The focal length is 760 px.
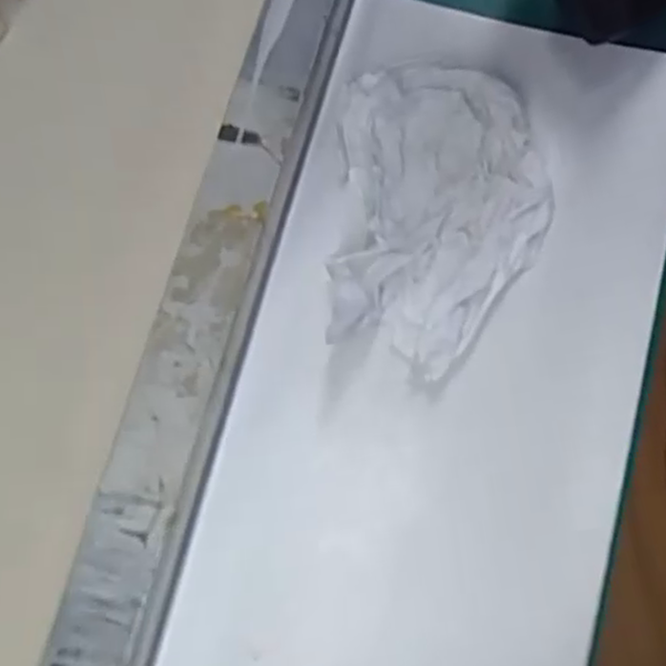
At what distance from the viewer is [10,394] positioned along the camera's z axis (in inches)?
14.93

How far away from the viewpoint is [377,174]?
31.7 cm

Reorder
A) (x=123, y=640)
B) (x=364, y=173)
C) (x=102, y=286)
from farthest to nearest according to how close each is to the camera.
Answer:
(x=102, y=286)
(x=364, y=173)
(x=123, y=640)

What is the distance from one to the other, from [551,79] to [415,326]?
131mm

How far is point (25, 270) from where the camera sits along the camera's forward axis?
379mm

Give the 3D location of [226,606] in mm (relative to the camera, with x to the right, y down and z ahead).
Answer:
(-39, 103, 321)

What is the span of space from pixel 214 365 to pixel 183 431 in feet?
0.084

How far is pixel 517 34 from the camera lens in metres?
0.332

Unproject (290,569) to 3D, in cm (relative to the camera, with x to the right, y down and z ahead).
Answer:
(-1.5, 9.1, 32.5)

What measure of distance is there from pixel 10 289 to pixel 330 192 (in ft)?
0.521

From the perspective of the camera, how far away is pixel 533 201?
31.0cm

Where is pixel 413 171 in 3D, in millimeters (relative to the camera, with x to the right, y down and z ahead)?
(35, -70, 322)

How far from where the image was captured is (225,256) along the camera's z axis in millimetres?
303

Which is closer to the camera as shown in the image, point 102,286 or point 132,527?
point 132,527

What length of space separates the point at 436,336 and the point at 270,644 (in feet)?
0.442

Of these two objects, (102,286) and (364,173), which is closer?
(364,173)

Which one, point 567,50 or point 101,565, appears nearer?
point 101,565

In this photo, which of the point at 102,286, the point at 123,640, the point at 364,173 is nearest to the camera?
the point at 123,640

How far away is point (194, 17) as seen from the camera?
0.388 m

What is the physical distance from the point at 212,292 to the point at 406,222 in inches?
3.38

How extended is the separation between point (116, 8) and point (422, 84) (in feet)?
0.585

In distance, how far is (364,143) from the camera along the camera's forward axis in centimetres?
31.6

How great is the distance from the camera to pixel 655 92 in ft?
1.048
